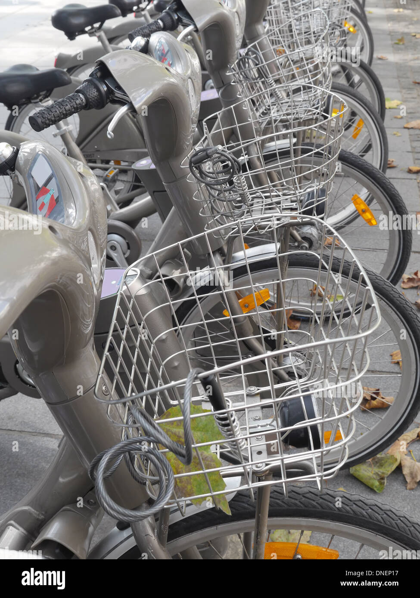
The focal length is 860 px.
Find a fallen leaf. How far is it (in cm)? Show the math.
Location: (206, 456)
Edges: (178, 407), (226, 513)
Size in pixels = √((226 - 178)² + (513 - 407)²) = 116 px
Actual size ≈ 13.7 cm
Depth = focal length × actual size / size in pixels = 860 × 13.7 / 116 = 101.6 cm
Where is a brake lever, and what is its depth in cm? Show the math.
Location: (118, 118)
Edges: (107, 136), (130, 102)
Size in pixels = √((130 - 107)² + (136 - 102)²) = 41 px
Actual size ≈ 5.9 cm
Depth = focal length × actual size / size in pixels = 860 × 5.9 / 41 = 123.8 cm
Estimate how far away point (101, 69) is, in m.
1.254
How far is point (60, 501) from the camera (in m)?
1.282
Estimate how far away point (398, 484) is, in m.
1.738
